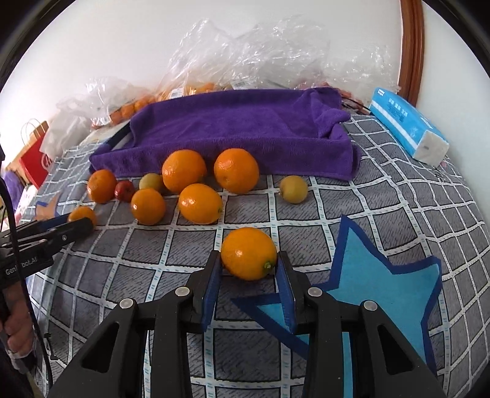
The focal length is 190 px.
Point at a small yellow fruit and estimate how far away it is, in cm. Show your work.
Position in the image: (293, 188)
Edges: (279, 189), (307, 189)
Size in pixels = 307 − 279 = 28 px
Physical size ≈ 2.3 cm
Distance = focal length × physical size ÷ size in pixels = 190 × 2.3 ÷ 28 = 15.6 cm
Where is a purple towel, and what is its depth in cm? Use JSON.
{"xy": [293, 132], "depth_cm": 22.2}
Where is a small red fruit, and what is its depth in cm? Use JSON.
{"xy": [125, 189], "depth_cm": 16.7}
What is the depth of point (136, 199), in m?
0.14
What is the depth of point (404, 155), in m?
0.19
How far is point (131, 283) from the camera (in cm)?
11.0
